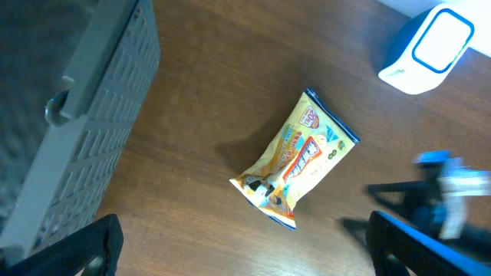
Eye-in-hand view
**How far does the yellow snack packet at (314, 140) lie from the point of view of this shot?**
16.3 in

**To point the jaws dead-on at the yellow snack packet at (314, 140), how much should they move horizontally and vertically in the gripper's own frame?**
4.4 in right, then 4.4 in down

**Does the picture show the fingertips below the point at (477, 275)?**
no

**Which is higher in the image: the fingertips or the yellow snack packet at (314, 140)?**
the yellow snack packet at (314, 140)

